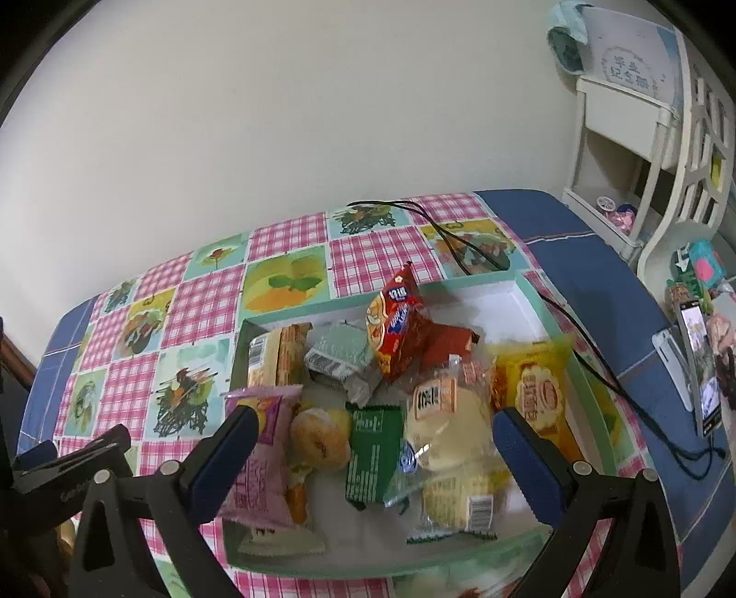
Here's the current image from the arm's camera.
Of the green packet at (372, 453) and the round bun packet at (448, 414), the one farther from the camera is the green packet.
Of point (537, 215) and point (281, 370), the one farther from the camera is point (537, 215).
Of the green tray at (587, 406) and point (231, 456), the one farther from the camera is the green tray at (587, 406).
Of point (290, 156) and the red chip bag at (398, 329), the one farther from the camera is point (290, 156).
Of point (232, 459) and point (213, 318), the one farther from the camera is point (213, 318).
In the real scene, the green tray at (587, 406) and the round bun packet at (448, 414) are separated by 142 mm, point to point.
